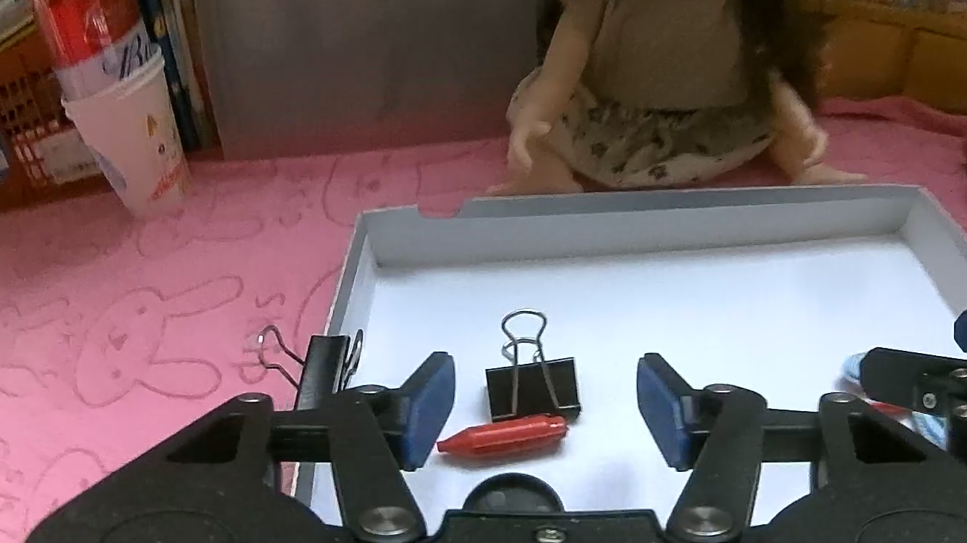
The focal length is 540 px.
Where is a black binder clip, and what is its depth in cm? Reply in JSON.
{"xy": [542, 386], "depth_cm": 19.2}
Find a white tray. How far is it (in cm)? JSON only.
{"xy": [755, 288], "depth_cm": 24.5}
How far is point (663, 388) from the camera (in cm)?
12.1
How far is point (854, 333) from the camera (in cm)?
22.3
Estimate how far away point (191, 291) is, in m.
0.241
